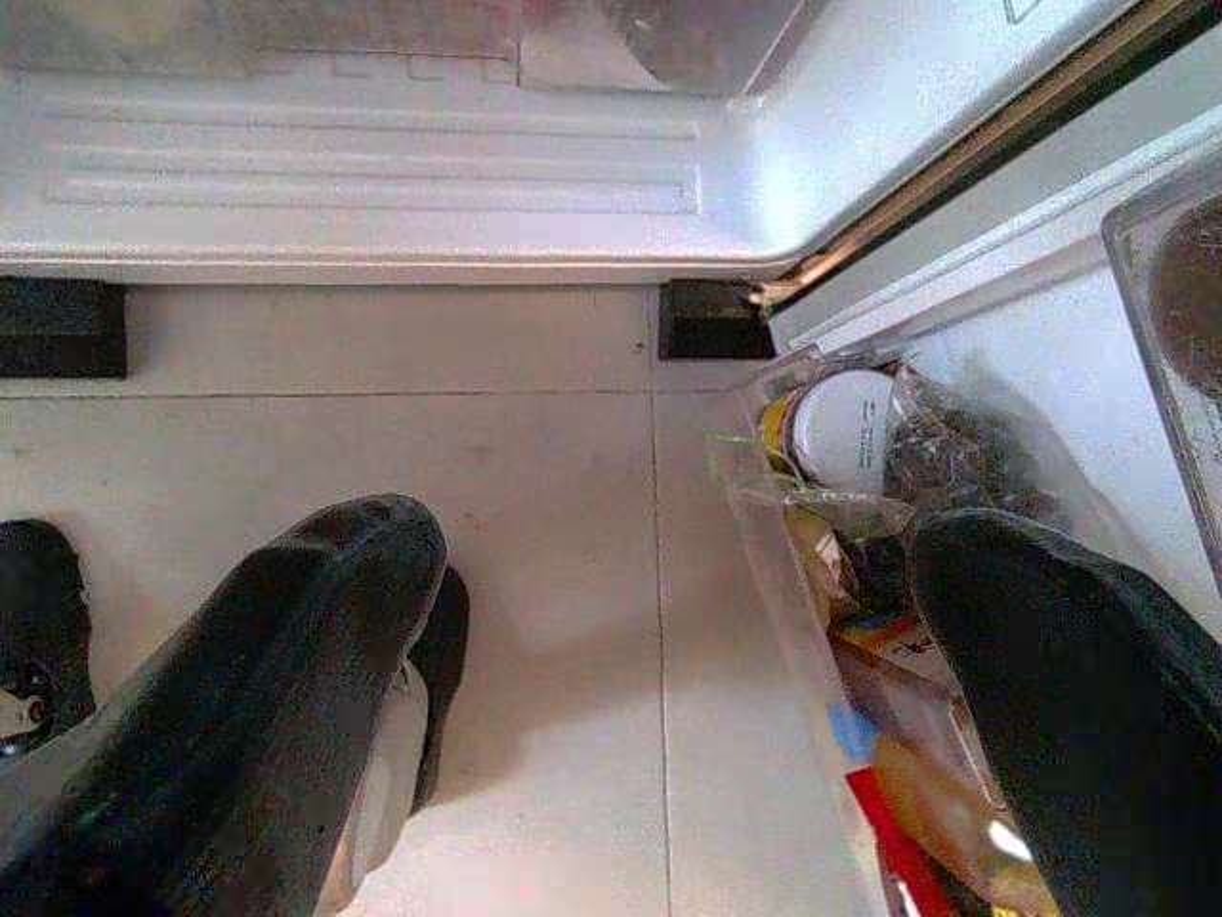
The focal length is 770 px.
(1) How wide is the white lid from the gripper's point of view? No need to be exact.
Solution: Close to 5 centimetres.
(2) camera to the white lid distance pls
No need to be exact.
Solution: Somewhere near 38 centimetres.
